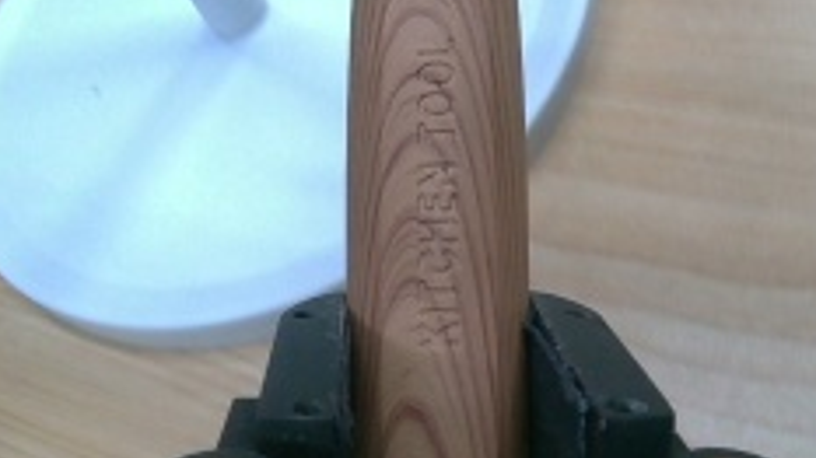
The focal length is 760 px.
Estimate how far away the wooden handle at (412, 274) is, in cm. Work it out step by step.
Physical size ~ 2.2 cm
Endpoints: (348, 274), (527, 274)
Size in the image = 527 - 348 = 179 px
Depth = focal length * physical size / size in the image = 760 * 2.2 / 179 = 9.3 cm
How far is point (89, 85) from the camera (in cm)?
24.0
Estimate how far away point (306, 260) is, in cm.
18.7
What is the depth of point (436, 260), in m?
0.09
